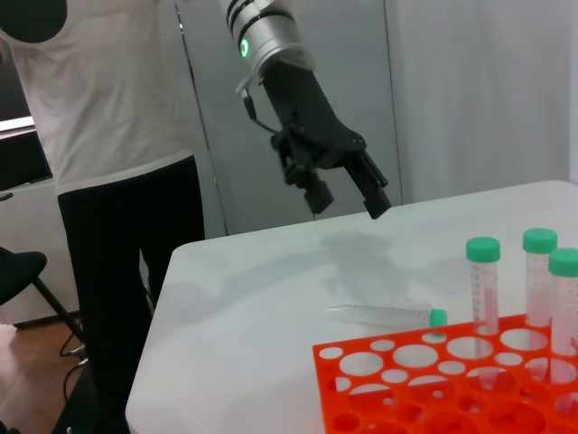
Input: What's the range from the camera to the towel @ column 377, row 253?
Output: Can't see any towel
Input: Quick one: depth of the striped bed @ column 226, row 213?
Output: Striped bed not found
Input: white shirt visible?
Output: Yep
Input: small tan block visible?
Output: Nope
